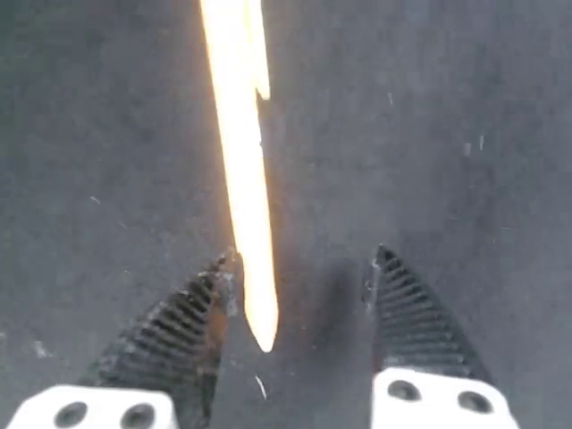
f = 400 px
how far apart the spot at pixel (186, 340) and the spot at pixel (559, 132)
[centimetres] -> 14.1 centimetres
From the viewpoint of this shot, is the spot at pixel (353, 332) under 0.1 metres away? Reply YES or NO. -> NO
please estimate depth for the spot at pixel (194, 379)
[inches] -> 3.4 inches
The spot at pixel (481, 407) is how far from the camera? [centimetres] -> 7.4 centimetres
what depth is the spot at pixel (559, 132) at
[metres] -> 0.143 metres
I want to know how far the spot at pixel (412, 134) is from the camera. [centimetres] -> 13.7 centimetres
